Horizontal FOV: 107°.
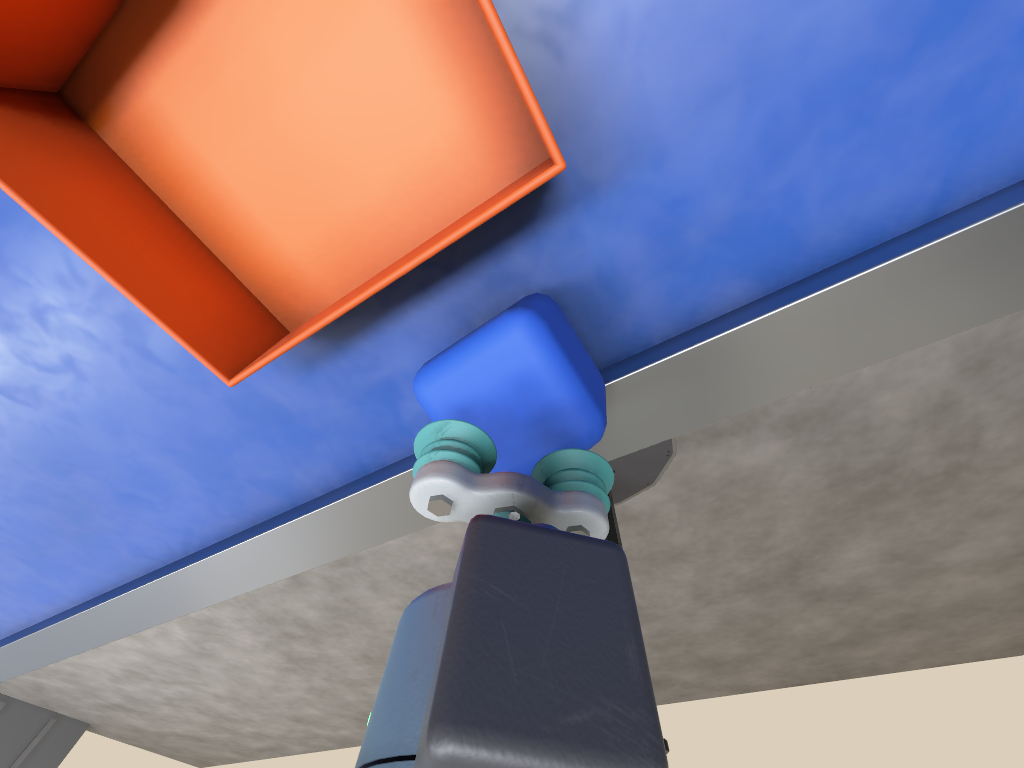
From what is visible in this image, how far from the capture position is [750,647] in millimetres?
2297

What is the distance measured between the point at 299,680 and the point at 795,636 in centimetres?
351.5

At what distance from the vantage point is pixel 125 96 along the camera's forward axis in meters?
0.203

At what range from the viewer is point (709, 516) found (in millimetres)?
1686

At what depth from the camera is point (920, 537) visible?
5.515 ft

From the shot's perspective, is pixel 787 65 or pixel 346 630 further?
pixel 346 630

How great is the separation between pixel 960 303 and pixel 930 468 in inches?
73.85

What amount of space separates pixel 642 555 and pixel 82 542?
1.939 meters

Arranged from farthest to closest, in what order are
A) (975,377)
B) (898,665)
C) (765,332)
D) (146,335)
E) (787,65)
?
(898,665) > (975,377) > (146,335) > (765,332) > (787,65)

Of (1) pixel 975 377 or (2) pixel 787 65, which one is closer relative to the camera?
(2) pixel 787 65

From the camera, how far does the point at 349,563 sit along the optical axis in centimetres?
205.6

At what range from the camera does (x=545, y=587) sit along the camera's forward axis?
0.208 ft

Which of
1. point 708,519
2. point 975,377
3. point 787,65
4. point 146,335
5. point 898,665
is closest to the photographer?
point 787,65

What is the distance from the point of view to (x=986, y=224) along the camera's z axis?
19.8 cm

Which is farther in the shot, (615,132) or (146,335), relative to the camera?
(146,335)

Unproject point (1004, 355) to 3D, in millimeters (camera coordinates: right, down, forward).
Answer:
(1555, -90, 1201)

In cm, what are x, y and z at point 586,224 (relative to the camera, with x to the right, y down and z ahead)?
(4.5, -9.6, 22.8)

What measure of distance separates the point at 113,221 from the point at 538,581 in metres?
0.282

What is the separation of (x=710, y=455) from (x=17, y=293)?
1.704m

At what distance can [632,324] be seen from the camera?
261 mm

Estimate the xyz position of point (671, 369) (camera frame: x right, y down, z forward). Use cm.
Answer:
(10.7, -1.0, 25.5)

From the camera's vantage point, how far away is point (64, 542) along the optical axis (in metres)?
0.452

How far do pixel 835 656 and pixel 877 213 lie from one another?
3.227m
